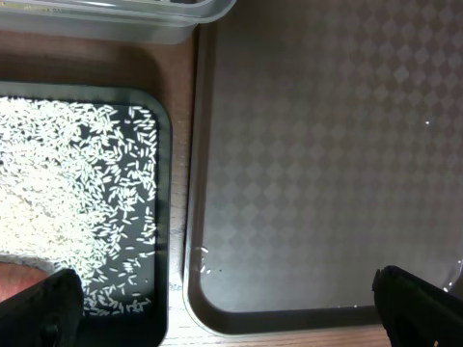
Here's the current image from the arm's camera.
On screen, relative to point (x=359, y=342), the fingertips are higher.
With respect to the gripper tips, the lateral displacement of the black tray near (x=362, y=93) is 11.5 centimeters to the right.
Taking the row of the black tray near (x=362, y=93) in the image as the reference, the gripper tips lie below it.
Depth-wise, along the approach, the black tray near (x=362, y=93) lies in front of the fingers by 19.6 centimeters.
